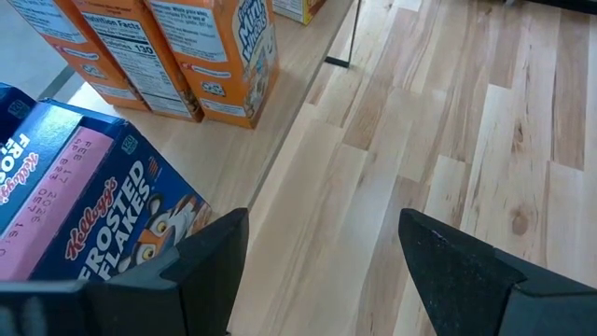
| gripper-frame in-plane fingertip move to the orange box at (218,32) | left 5.4 cm, up 7.0 cm |
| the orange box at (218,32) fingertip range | 12.0 cm |
